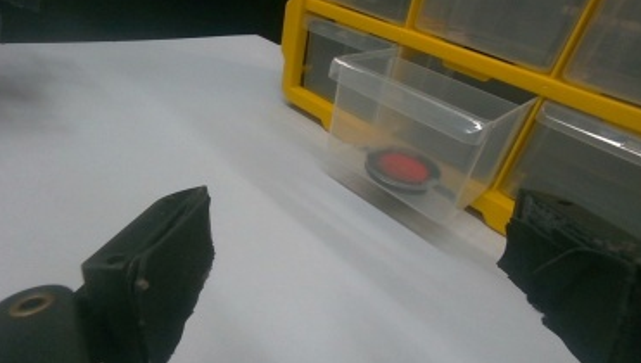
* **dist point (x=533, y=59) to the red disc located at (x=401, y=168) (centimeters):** 11.9
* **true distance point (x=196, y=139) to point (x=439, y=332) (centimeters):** 25.9
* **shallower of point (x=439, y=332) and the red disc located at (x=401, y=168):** point (x=439, y=332)
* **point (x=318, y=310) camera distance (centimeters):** 21.1
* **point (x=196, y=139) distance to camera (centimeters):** 34.6
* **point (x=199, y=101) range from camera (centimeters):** 41.5
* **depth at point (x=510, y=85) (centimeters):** 27.3
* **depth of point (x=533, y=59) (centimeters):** 26.3
